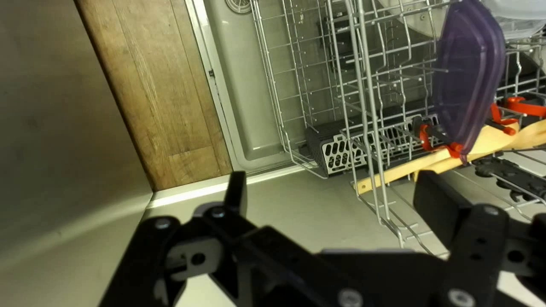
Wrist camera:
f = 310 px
The wooden utensil at [401, 170] sits 17.1 inches from the camera.
From the lens, point [534, 200] is about 19.0 inches away.
Looking at point [492, 243] and point [370, 50], what sits nearer the lens is point [492, 243].
Looking through the camera, point [267, 254] is about 3.4 inches away.
In this image, the depth of point [7, 288] is roughly 16.0 inches.
Of the pair point [63, 245] and point [11, 227], the one farther out is point [63, 245].
